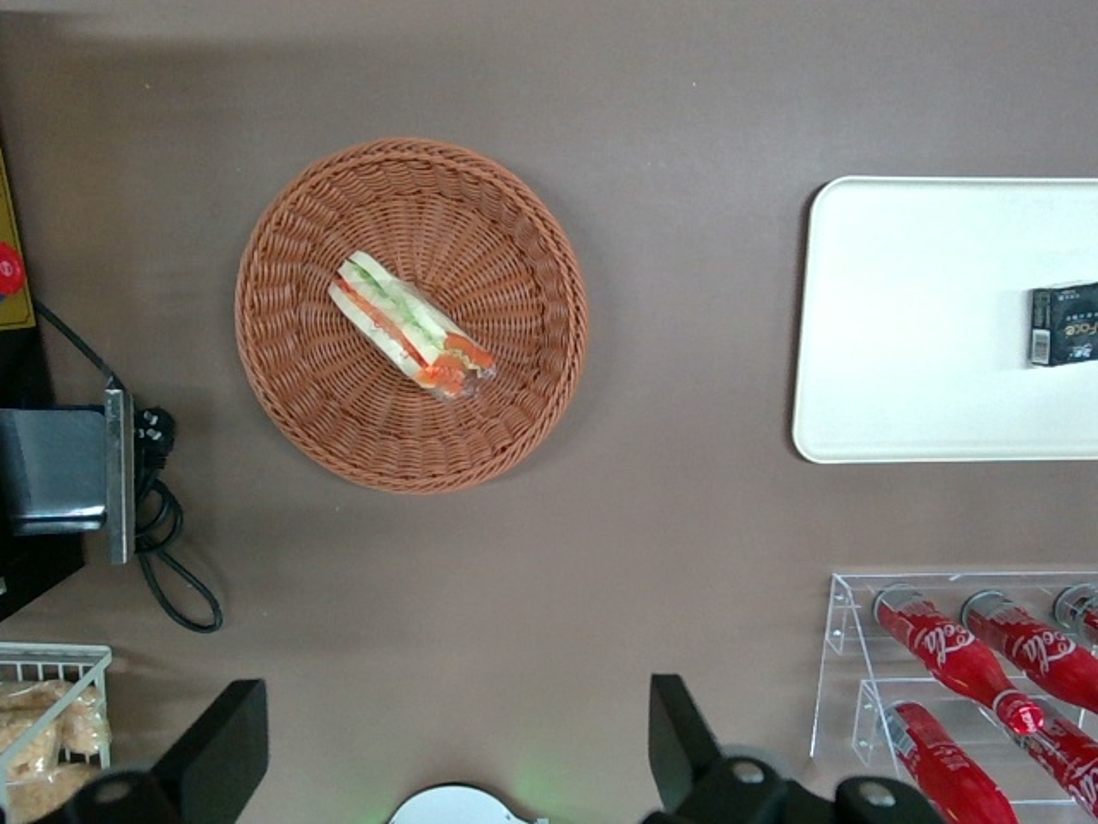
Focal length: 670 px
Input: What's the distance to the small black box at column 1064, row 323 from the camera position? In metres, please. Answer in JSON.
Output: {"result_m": 0.608}
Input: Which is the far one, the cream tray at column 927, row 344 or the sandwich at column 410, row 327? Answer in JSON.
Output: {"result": "cream tray"}
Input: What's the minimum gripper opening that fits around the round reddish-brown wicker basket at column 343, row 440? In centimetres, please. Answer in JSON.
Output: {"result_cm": 28.9}
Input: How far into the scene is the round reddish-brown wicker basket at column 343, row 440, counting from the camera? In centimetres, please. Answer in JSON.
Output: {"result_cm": 59.5}
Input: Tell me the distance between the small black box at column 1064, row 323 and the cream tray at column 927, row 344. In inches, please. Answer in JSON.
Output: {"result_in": 4.6}
